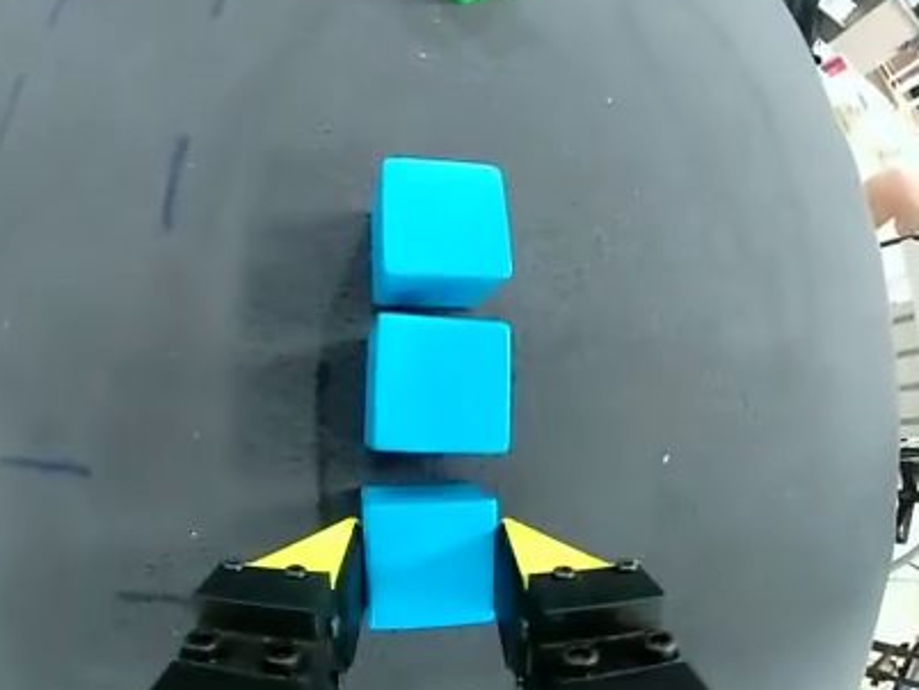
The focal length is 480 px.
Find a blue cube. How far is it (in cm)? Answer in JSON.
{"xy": [440, 220], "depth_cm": 10.9}
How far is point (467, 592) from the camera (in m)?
0.10
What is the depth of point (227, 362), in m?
0.12
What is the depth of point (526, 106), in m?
0.16
